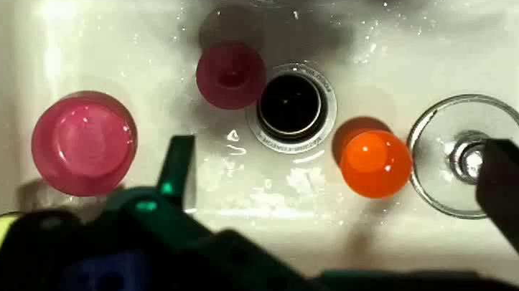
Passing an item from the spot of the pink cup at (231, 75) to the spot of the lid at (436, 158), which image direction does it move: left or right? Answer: right
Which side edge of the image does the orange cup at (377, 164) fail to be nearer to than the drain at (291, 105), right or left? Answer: left
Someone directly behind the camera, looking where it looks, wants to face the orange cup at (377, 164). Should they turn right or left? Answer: right
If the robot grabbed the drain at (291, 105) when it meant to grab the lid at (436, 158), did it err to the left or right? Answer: left
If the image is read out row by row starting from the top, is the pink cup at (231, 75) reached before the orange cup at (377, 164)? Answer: yes
